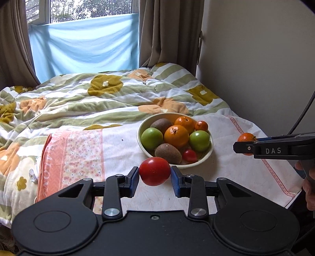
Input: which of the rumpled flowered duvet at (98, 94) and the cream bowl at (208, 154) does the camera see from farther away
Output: rumpled flowered duvet
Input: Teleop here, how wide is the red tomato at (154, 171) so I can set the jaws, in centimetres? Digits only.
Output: 3.1
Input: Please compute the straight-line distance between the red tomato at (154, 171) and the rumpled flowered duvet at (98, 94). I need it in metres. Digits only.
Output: 0.878
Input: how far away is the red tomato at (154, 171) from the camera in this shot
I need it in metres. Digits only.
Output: 0.136
